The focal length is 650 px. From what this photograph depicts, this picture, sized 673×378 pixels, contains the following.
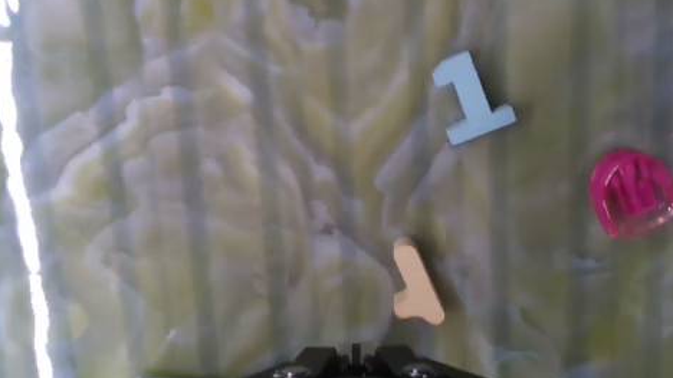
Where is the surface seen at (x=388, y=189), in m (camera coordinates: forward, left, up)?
(0.322, -0.026, 0.000)

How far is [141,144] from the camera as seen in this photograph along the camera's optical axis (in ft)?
1.042

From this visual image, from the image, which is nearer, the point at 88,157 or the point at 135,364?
the point at 88,157

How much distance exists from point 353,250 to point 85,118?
143mm

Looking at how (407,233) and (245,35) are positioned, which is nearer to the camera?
(245,35)

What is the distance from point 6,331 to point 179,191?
117 millimetres

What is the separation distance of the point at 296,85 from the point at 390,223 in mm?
83

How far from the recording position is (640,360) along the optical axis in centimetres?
34.2

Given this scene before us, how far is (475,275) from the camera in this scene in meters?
0.332

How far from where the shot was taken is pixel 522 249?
1.078ft

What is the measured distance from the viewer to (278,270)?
33.3cm

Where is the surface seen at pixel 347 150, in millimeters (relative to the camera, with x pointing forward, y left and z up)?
(317, -5, 19)

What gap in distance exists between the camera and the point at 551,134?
31.4 centimetres

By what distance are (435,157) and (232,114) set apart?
0.101 meters

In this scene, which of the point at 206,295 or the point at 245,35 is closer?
the point at 245,35

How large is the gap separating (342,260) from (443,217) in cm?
5.6

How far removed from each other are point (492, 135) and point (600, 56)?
0.206ft

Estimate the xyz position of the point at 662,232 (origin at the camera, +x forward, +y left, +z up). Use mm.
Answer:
(325, -166, -22)

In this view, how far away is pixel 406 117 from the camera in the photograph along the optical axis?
313 millimetres

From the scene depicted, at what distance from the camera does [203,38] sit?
30.5 cm

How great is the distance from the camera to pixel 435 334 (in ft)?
1.118
